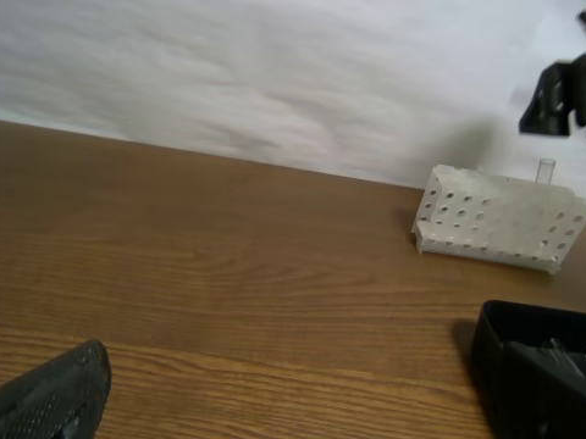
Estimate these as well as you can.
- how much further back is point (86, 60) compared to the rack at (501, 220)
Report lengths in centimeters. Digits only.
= 10.3
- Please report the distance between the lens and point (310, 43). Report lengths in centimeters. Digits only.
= 54.3
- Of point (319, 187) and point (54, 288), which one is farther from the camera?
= point (319, 187)
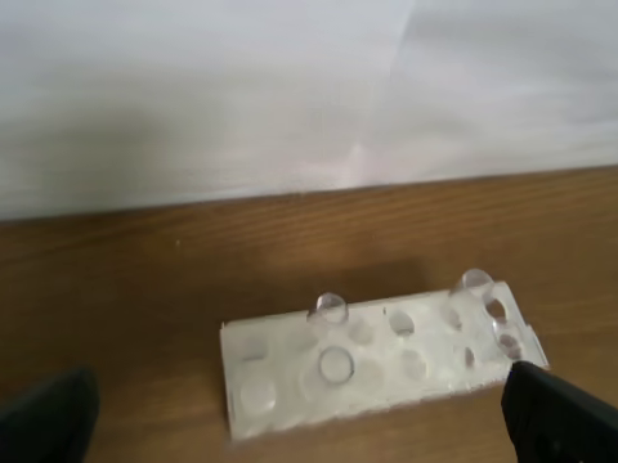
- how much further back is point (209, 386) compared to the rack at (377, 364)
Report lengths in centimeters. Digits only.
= 6.0
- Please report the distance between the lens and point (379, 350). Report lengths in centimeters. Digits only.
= 23.3
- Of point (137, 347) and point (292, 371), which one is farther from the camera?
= point (137, 347)
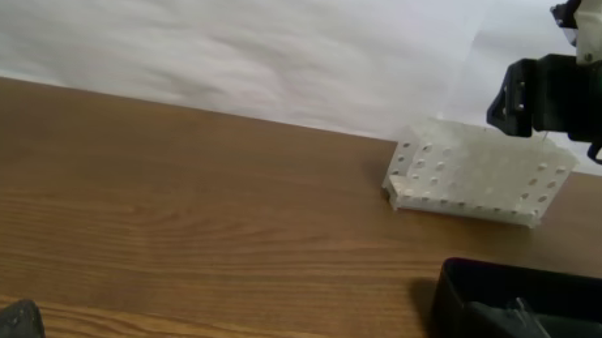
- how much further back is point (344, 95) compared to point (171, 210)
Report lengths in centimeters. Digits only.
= 23.0
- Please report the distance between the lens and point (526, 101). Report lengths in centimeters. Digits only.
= 39.2
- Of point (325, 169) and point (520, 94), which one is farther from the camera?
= point (325, 169)
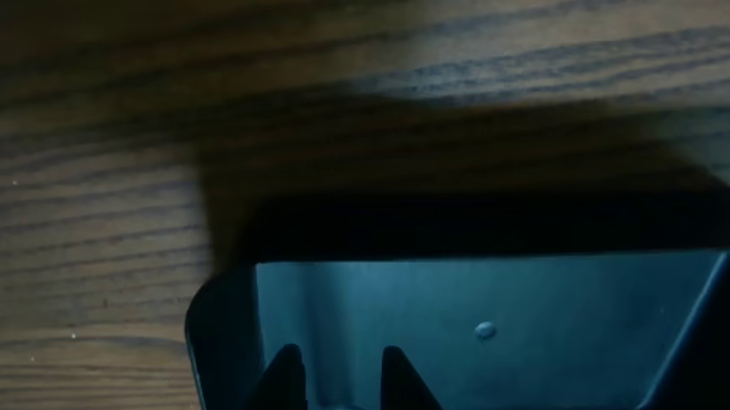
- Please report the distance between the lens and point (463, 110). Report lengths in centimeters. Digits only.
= 12.8
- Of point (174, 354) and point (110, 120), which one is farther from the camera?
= point (174, 354)
